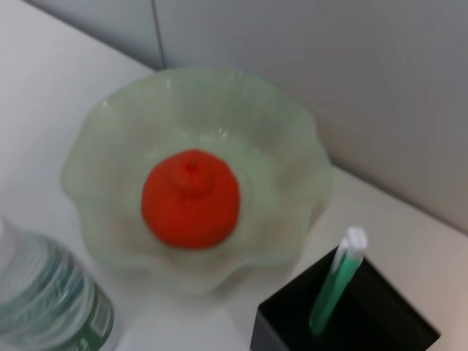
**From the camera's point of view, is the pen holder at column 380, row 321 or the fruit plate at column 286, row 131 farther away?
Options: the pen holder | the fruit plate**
the fruit plate

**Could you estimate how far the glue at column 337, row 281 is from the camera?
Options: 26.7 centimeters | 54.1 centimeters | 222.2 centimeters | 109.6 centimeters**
26.7 centimeters

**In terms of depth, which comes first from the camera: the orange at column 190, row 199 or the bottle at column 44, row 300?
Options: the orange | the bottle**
the bottle

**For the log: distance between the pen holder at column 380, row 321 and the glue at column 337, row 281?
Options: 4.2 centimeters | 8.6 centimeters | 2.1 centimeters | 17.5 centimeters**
4.2 centimeters

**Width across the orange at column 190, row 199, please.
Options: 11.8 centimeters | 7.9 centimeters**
7.9 centimeters

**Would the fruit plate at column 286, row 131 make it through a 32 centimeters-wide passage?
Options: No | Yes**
Yes

